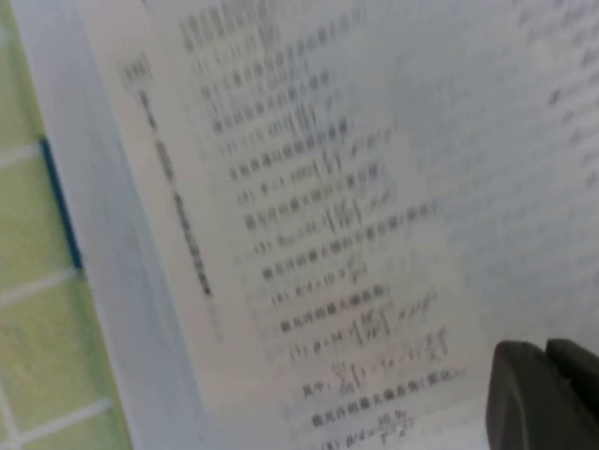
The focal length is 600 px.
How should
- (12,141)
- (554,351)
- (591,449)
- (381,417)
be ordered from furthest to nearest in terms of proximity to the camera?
1. (12,141)
2. (381,417)
3. (554,351)
4. (591,449)

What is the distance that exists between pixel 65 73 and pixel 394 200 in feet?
0.369

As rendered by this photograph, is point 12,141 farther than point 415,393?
Yes

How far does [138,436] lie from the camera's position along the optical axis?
0.176 m

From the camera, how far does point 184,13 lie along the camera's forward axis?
183 millimetres

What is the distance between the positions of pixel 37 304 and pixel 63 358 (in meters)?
0.020

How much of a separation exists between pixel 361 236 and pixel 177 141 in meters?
0.063

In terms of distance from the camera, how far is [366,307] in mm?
153

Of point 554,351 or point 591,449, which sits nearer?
point 591,449

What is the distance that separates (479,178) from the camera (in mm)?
155

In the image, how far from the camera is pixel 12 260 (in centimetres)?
19.6

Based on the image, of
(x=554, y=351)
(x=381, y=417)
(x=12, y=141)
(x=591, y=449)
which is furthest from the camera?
(x=12, y=141)

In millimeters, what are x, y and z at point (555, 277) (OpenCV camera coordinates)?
(63, 13, 148)

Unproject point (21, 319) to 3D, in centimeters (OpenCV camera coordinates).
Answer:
(-8.9, 3.0, 19.3)

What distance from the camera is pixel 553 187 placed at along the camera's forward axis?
0.499ft

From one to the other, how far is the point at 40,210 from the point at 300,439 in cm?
11.4

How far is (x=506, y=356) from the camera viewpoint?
0.102 metres

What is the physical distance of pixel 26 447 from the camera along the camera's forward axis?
186 millimetres

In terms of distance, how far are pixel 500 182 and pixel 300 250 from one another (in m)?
0.054

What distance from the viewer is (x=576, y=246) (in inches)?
5.82

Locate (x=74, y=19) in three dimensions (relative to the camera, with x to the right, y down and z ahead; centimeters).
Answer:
(-7.0, -6.4, 19.2)

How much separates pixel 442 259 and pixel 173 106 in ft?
0.295

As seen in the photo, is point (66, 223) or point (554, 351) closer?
point (554, 351)
